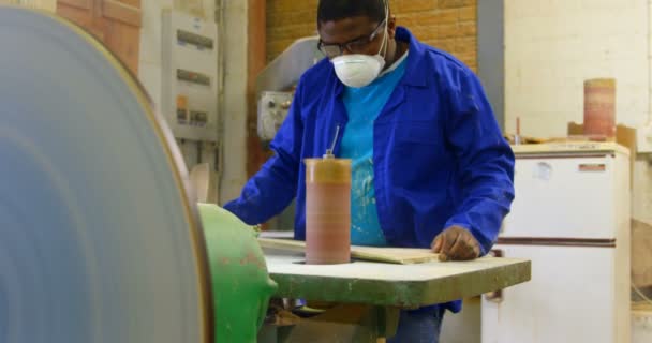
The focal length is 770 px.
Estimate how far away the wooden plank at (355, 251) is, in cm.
141.5
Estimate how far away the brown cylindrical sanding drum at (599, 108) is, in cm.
400.8
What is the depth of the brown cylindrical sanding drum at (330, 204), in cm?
131.2
